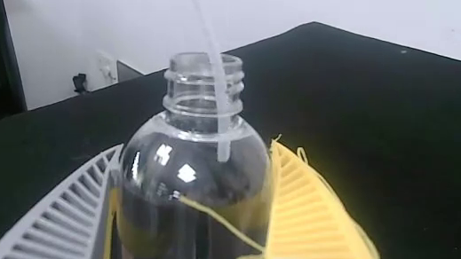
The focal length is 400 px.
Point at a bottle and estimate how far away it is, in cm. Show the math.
Pixel: (178, 253)
Endpoints: (121, 181), (271, 181)
Apparent size = 271 - 121 = 150 px
Physical size ~ 4.3 cm
Depth = focal length * physical size / apparent size = 400 * 4.3 / 150 = 11.5 cm
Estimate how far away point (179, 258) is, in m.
0.11
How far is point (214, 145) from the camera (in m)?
0.11
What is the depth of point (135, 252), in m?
0.12
